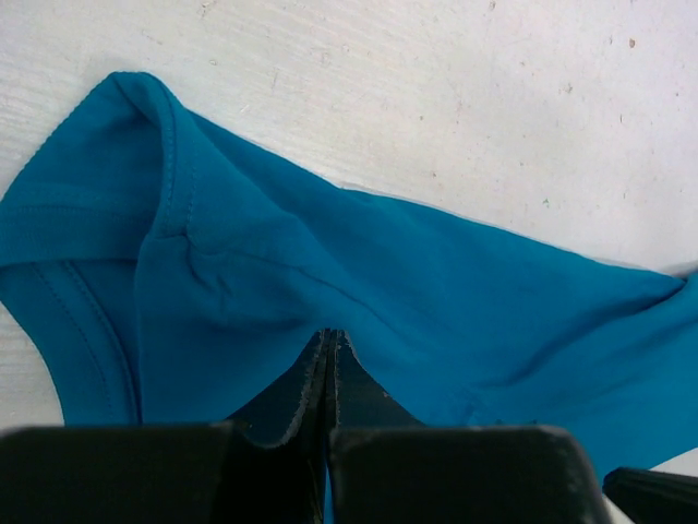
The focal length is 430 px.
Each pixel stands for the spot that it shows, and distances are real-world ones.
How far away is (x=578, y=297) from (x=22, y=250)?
0.288 meters

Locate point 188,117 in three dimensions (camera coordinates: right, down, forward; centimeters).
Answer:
(-5.5, -4.9, 13.9)

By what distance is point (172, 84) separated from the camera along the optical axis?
0.147 m

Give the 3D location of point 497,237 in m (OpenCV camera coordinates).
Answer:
(0.078, -0.015, 0.233)

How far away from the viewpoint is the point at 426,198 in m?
0.210

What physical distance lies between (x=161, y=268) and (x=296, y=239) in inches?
1.90

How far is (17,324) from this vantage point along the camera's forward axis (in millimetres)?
136

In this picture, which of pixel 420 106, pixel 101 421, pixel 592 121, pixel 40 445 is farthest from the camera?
pixel 592 121

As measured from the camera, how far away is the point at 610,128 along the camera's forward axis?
10.89 inches

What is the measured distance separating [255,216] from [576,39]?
22.2 centimetres

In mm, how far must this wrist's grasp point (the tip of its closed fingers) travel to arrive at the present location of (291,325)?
30

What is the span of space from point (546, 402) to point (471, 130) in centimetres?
18.5

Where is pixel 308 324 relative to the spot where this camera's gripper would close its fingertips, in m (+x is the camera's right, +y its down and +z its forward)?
(-0.012, 0.000, 0.027)

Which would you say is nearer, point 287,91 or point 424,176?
point 287,91

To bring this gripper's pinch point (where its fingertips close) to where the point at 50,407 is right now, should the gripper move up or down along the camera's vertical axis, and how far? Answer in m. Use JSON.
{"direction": "down", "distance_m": 0.024}

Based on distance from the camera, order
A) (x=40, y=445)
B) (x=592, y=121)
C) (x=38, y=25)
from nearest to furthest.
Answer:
(x=40, y=445) < (x=38, y=25) < (x=592, y=121)

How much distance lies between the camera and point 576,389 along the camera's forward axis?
29.2 centimetres

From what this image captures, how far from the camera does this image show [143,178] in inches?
5.64

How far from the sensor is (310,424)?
2.95 inches

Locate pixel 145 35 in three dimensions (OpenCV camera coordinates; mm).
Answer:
(-70, -77, 140)

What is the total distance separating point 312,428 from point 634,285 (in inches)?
12.19

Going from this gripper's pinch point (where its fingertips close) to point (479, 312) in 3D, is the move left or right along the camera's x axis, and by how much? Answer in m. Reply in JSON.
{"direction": "right", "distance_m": 0.076}

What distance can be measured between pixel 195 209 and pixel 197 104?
0.136ft

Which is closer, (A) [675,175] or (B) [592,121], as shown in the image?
(B) [592,121]

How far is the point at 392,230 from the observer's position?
0.193m

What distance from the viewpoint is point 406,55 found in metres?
0.191

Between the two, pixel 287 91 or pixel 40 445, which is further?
pixel 287 91
